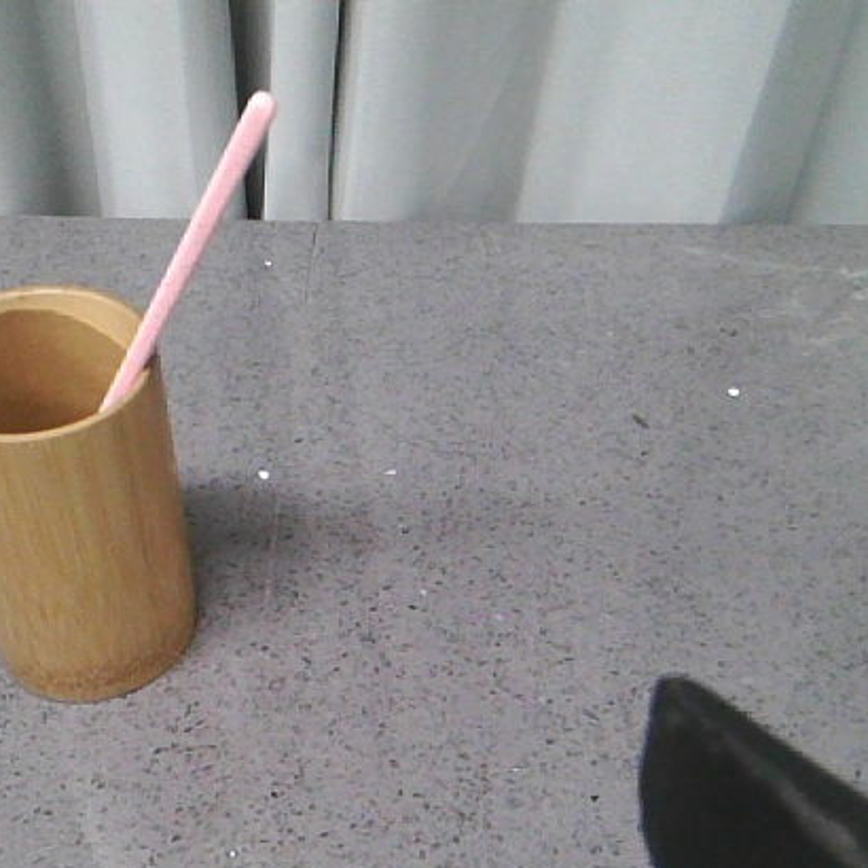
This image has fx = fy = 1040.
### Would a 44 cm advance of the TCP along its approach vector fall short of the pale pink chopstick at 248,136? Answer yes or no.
No

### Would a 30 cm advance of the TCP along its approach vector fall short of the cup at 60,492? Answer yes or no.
No

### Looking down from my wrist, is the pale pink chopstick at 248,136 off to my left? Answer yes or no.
Yes

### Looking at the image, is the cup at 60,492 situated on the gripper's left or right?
Left

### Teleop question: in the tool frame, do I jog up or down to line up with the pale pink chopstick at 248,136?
Up

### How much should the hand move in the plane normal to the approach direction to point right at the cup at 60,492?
Left 7.6 cm, then down 4.0 cm

